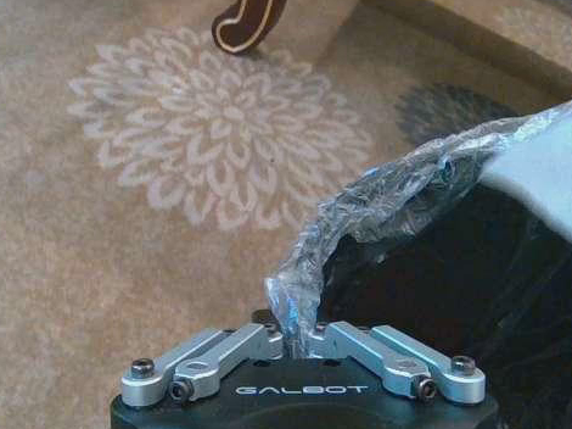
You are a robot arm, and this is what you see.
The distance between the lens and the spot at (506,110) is 1.00 metres.
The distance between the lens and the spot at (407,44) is 1.05 metres.
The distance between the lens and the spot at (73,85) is 0.64 metres.
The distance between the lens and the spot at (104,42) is 0.72 metres.
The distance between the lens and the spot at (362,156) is 0.75 metres.
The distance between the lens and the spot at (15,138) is 0.55 metres.
